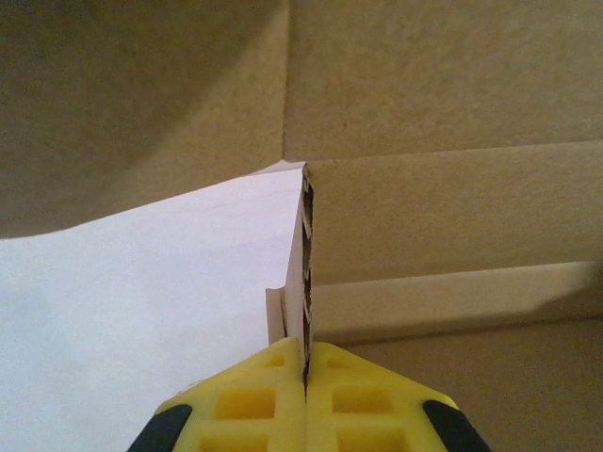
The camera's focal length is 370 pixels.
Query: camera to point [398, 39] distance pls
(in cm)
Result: about 6.4 centimetres
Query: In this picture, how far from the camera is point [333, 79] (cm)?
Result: about 6.7 centimetres
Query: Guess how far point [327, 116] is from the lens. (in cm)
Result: about 7.3 centimetres
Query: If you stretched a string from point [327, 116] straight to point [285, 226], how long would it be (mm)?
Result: about 299 millimetres
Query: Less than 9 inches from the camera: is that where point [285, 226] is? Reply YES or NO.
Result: NO
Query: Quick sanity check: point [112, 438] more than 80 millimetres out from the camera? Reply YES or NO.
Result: YES
